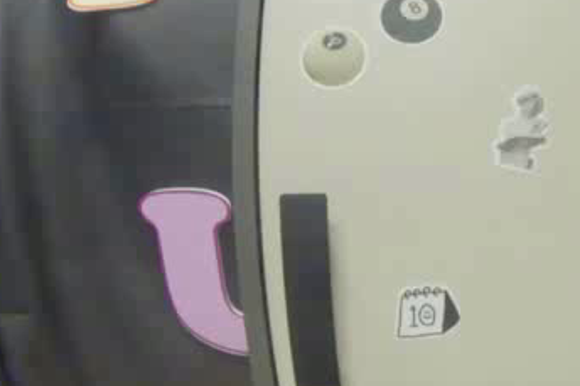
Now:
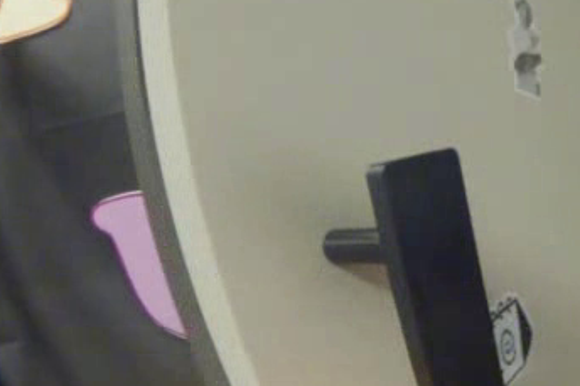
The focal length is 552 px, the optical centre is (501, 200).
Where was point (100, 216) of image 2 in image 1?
[148, 206]
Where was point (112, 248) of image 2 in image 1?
[154, 240]
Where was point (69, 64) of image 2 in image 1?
[149, 47]
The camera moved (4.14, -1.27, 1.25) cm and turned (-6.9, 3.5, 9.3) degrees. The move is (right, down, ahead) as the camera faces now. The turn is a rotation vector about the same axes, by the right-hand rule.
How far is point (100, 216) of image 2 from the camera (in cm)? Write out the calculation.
Match in image 1: (148, 206)
Lens distortion: too large to triangulate
Depth ≈ 64.1 cm
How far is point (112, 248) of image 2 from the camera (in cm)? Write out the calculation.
Match in image 1: (154, 240)
Lens distortion: too large to triangulate
Depth ≈ 65.3 cm
